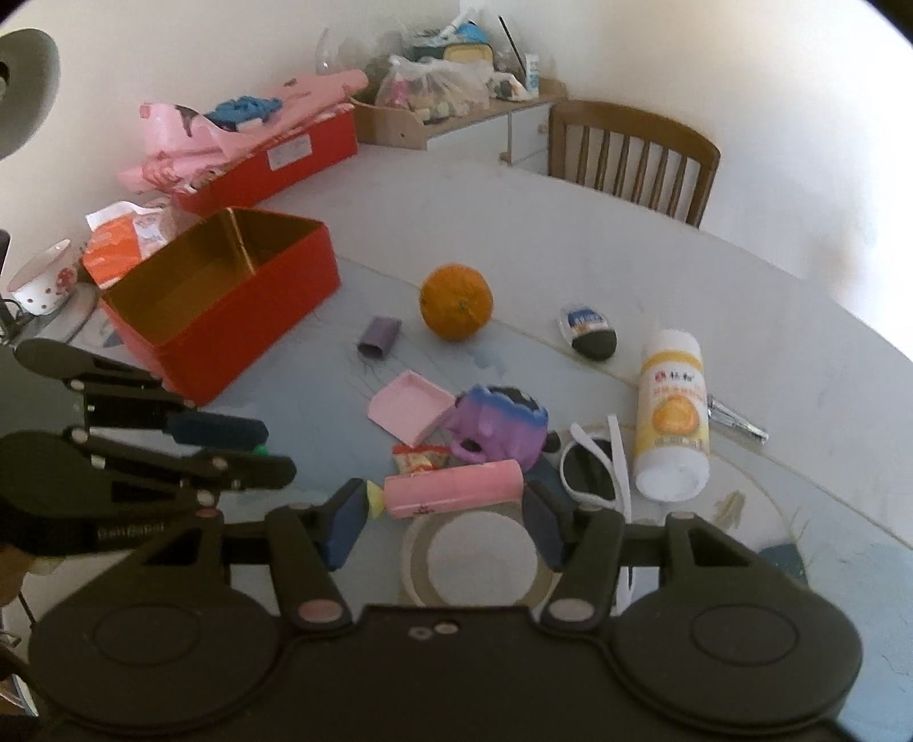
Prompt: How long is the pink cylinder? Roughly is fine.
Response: 2 inches.

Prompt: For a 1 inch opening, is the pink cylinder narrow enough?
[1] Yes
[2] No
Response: [1]

